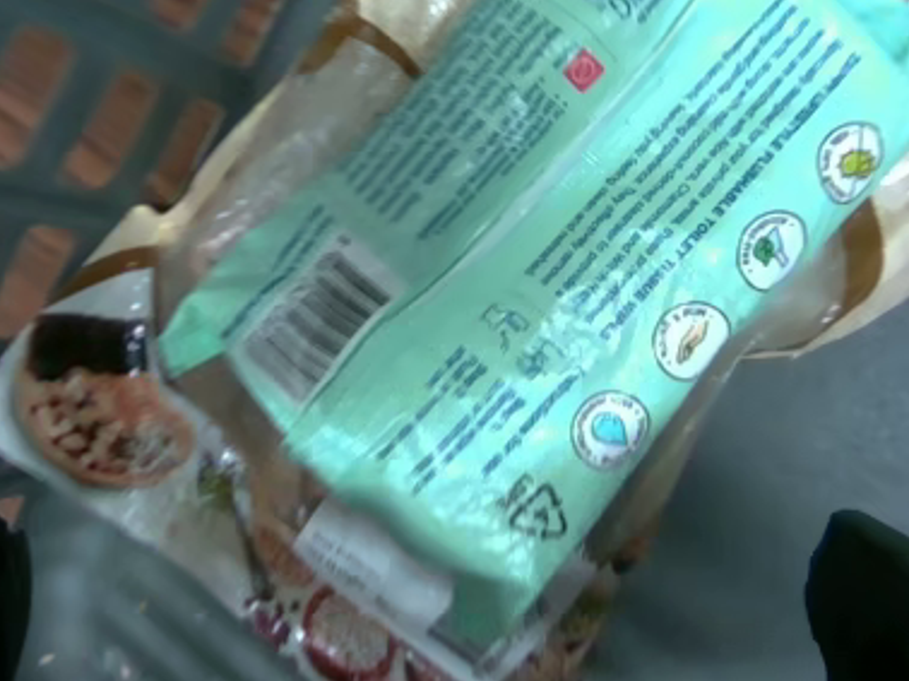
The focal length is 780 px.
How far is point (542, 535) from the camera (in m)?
0.126
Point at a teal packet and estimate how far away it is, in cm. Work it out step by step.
Position in the image: (472, 314)
Edges: (418, 83), (715, 354)
Apparent size = sqrt((715 - 418)^2 + (354 - 83)^2) = 402 px
True size ≈ 6.4 cm
Depth = focal length * true size / apparent size = 780 * 6.4 / 402 = 12.4 cm
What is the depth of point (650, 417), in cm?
12.5
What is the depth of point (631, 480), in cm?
13.8
